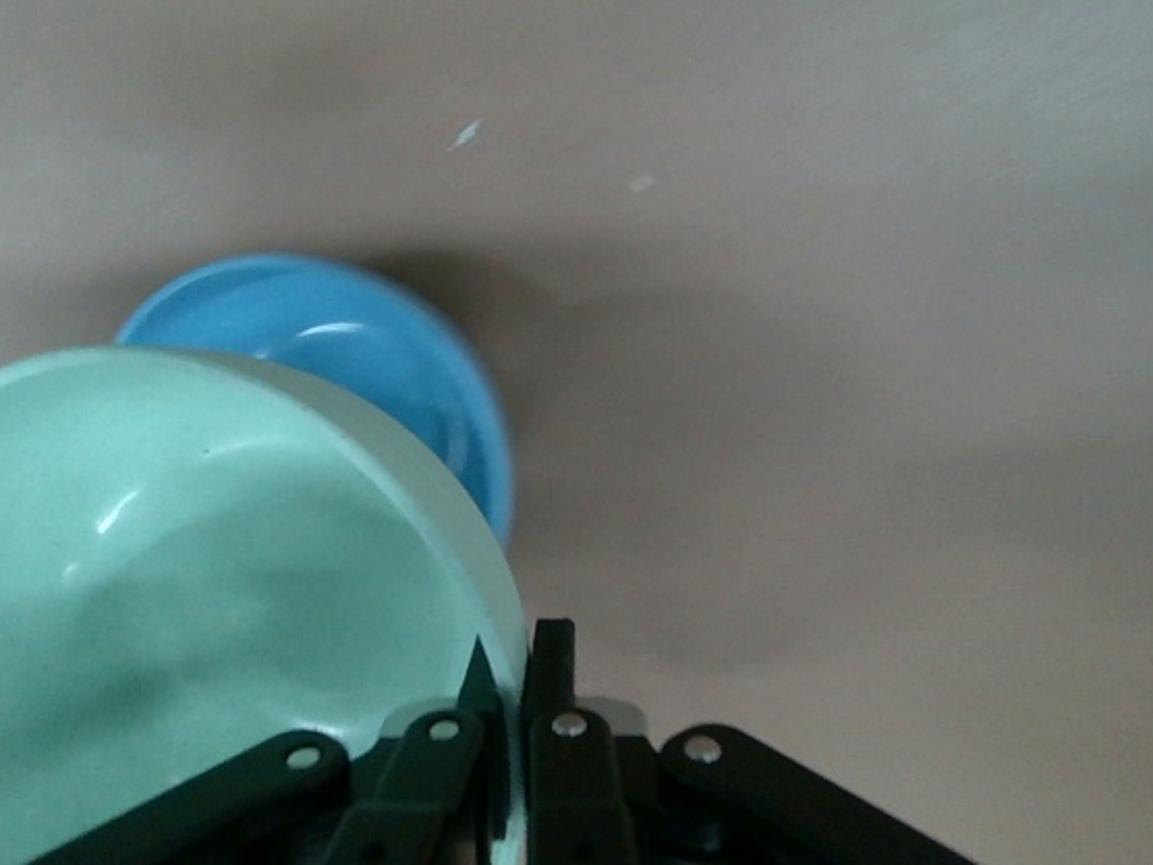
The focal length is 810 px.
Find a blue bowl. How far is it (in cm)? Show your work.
Pixel: (357, 345)
Edges: (184, 276), (508, 447)
Size in pixels = √((508 - 184)² + (447 - 276)²) = 366 px
True size ≈ 11.4 cm
Distance = focal length · true size / size in pixels = 810 · 11.4 / 366 = 25.2 cm
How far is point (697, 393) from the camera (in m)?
0.267
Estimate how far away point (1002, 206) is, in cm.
23.8
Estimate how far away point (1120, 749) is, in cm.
26.9
